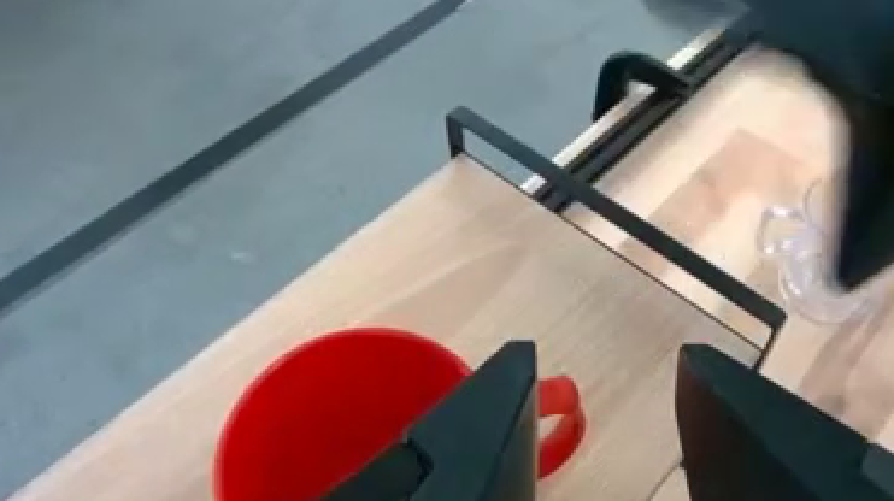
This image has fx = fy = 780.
In the gripper's camera frame: up or down to point at the mug at (353, 429)? Return JSON.
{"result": "down"}

Relative to the gripper, how far over to the left or right is the mug at (353, 429)? Measure in cm. Return JSON. Use signs: + is right.
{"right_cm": -7.9}

what depth is the mug at (353, 429) at
Measure in cm. Return JSON.
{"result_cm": 28.4}

